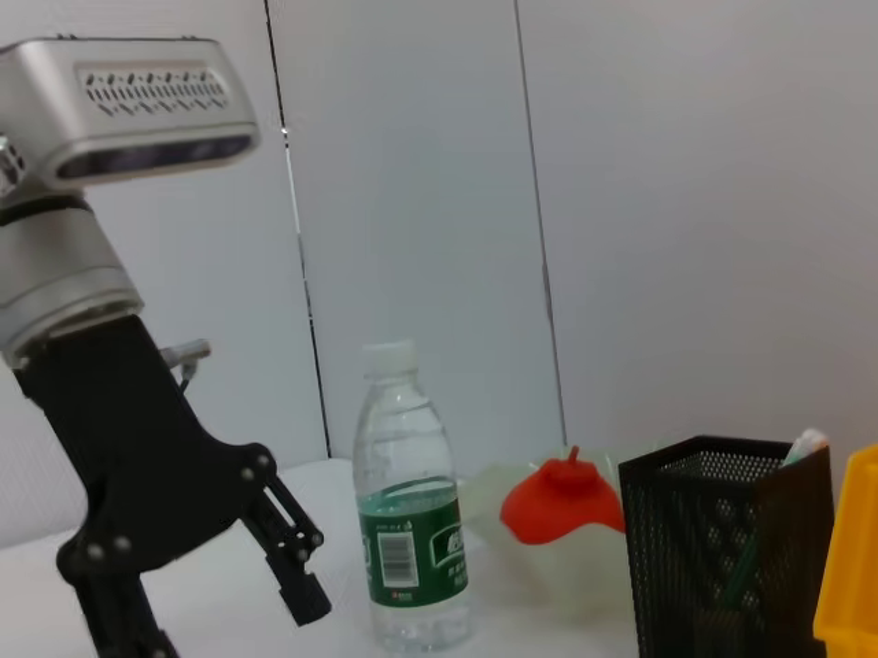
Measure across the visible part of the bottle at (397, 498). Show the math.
Physical span ≈ 5.8 cm
Edge pixels: (358, 504), (457, 491)
Span in pixels = √((457 − 358)² + (504 − 491)²) = 100 px
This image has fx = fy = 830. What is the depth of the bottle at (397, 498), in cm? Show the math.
Distance = focal length × physical span / span in pixels = 830 × 5.8 / 100 = 48.1 cm
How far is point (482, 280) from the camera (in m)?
0.788
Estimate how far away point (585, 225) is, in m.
0.686
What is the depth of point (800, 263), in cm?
55.4
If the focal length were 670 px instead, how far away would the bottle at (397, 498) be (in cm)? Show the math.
Distance = focal length × physical span / span in pixels = 670 × 5.8 / 100 = 38.9 cm
